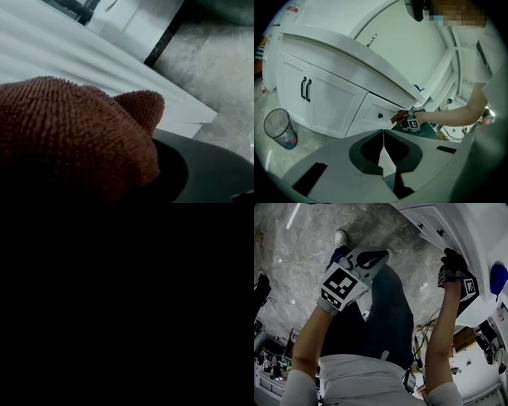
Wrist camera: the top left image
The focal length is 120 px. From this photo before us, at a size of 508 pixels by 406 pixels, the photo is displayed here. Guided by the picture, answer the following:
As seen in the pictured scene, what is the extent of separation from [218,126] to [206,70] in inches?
10.49

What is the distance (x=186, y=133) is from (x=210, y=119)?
0.212 metres

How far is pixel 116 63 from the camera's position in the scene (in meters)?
0.074

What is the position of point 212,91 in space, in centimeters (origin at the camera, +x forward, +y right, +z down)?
(53.9, 39.6, -2.5)

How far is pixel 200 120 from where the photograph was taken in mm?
344

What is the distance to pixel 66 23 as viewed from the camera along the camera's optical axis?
0.044 metres

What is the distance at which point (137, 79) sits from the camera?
95mm

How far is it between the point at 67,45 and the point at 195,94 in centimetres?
65.1

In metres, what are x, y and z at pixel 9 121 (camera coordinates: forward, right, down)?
(0.058, -0.067, 0.017)

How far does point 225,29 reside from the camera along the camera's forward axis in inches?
19.51

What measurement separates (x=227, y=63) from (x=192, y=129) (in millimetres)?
395

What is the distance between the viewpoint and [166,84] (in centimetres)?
12.4

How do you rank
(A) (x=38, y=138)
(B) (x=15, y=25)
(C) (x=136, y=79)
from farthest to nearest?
(C) (x=136, y=79)
(A) (x=38, y=138)
(B) (x=15, y=25)

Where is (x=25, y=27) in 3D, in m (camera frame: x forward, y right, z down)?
(0.035, -0.042, -0.028)

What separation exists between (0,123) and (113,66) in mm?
79

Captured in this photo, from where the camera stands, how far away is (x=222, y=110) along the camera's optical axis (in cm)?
50.5

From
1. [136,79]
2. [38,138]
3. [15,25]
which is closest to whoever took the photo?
[15,25]

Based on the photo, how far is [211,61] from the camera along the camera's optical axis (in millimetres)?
549

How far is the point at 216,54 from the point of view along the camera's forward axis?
1.738 ft

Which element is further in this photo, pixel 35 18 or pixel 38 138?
pixel 38 138

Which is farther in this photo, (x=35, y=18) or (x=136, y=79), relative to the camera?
(x=136, y=79)

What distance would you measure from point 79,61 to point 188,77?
667 millimetres
